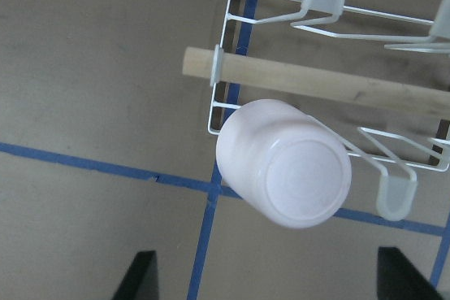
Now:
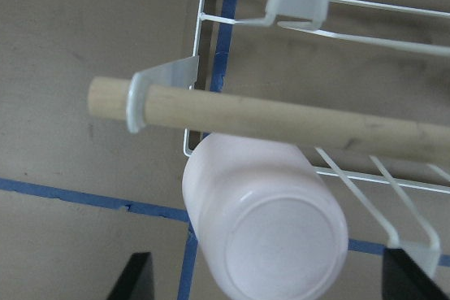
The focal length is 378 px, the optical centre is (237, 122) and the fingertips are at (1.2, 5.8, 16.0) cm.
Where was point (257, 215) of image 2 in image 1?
[288, 153]
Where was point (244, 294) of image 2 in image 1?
[278, 211]
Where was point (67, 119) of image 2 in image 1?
[108, 100]
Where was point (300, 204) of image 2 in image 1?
[320, 145]
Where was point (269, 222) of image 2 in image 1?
[296, 158]
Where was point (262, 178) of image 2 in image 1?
[292, 127]
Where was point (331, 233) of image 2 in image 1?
[340, 168]
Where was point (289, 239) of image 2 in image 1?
[310, 171]
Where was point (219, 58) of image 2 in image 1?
[240, 51]
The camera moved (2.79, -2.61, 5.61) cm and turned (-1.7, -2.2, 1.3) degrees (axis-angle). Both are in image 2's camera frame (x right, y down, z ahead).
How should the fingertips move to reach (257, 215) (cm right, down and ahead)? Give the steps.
In image 1: (288, 153)
Lens distortion: small
Without the rotation = (288, 153) rotated by (1.7, 2.2, -1.3) degrees = (303, 141)
Disparity in y = 141 − 215 = -74 px
Pixels from centre = 141 − 122 = 19 px
Depth = (focal length × move down − pixels from centre × move ahead) / disparity = (378 × (-2.61) − 19 × 5.61) / (-74) = (-986.58 − 106.59) / (-74) = -1093.17 / (-74) = 14.8 cm
Right of the camera = (x − centre x) × depth / focal length = (257 − 237) × 14.8 / 378 = 0.8 cm
Down from the camera = (y − centre y) × depth / focal length = (215 − 122) × 14.8 / 378 = 3.6 cm
Offset = (right, down, depth) − fingertips = (0.8, 3.6, 14.8) − (1.2, 5.8, 16.0) = (-0.4, -2.2, -1.2) cm
Would the fingertips close on that exact spot? no
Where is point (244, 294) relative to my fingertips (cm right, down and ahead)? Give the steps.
In image 1: (278, 211)
Lens distortion: small
Without the rotation = (278, 211) rotated by (1.7, 2.2, -1.3) degrees = (294, 199)
Disparity in y = 199 − 294 = -95 px
Pixels from centre = 199 − 122 = 77 px
Depth = (focal length × move down − pixels from centre × move ahead) / disparity = (378 × (-2.61) − 77 × 5.61) / (-95) = (-986.58 − 431.97) / (-95) = -1418.55 / (-95) = 14.9 cm
Right of the camera = (x − centre x) × depth / focal length = (244 − 237) × 14.9 / 378 = 0.3 cm
Down from the camera = (y − centre y) × depth / focal length = (294 − 122) × 14.9 / 378 = 6.8 cm
Offset = (right, down, depth) − fingertips = (0.3, 6.8, 14.9) − (1.2, 5.8, 16.0) = (-0.9, 1.0, -1.1) cm
Would the fingertips close on that exact spot? yes
